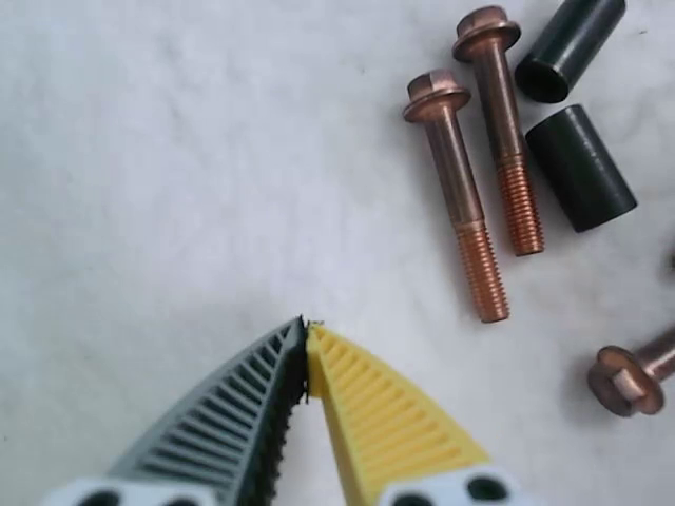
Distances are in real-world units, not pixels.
Point x=475, y=357 and point x=131, y=323 are 11.3 centimeters apart.
Point x=423, y=149 lies at a distance from point x=273, y=234 of about 5.8 centimeters.
Point x=273, y=293 appears at a camera distance of 15.7 centimeters.
The camera is separated from point x=273, y=234 by 16.0 centimeters.
Measured from the camera, point x=56, y=213 is 16.5 centimeters away.
